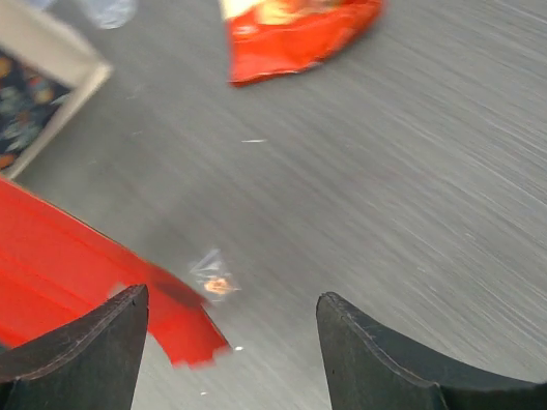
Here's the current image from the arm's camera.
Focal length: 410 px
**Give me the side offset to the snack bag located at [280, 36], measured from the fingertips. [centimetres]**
5.0 to the right

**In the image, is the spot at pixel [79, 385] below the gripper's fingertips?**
yes

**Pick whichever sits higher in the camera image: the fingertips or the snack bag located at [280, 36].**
the snack bag located at [280, 36]

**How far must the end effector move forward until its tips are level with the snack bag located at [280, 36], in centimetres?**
41.7

